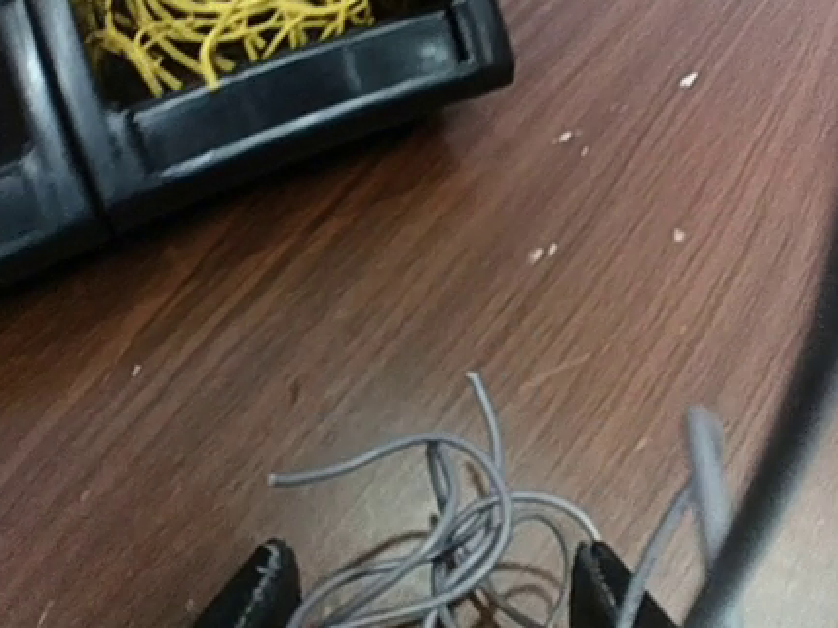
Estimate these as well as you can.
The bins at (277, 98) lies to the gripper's left.
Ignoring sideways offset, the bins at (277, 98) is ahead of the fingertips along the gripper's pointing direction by 0.099 metres.
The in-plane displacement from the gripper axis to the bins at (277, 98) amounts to 0.040 metres to the left and 0.051 metres up.
